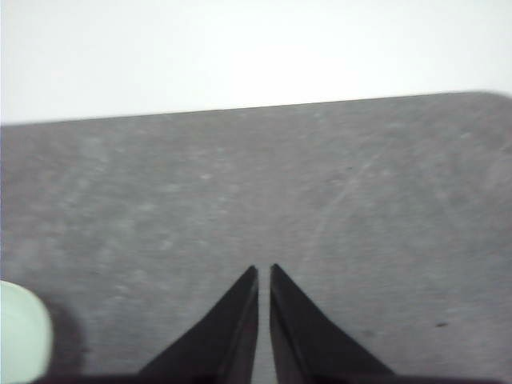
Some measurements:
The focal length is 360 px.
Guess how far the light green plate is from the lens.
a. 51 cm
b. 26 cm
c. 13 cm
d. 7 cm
b
